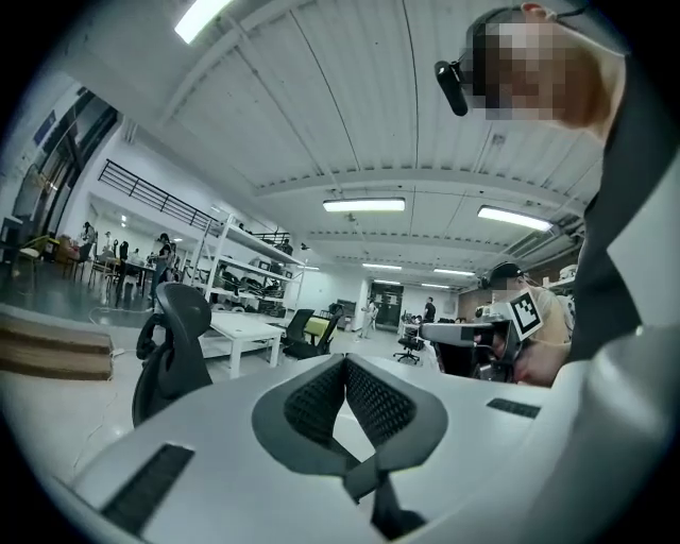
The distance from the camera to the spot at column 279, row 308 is 3.2 m.
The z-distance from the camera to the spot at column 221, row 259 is 1.8 m.
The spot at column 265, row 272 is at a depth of 2.5 m.
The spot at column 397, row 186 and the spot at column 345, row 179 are 0.8 m apart.
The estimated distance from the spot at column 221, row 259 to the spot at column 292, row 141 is 1.8 m.
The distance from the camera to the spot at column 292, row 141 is 1.6 m.
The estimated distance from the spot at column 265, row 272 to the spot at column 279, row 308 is 1.0 m.
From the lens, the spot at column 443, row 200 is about 2.1 m away.
